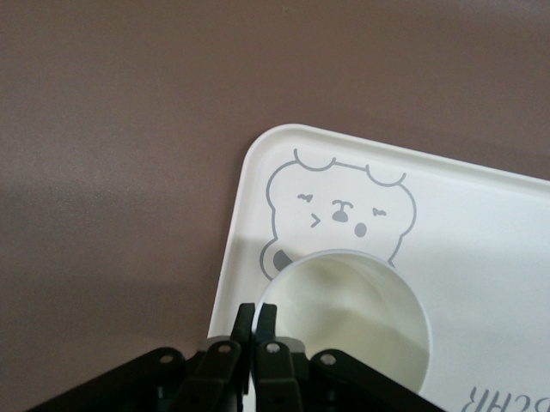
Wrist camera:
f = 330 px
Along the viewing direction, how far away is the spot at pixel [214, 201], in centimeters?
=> 22.1 cm
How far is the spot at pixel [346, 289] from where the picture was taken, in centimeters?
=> 21.4 cm
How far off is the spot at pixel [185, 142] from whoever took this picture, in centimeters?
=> 22.1 cm
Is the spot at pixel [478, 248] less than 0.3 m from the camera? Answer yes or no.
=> yes
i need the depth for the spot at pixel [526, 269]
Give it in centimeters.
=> 23.3 cm
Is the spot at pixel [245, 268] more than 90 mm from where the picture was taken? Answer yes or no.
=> yes
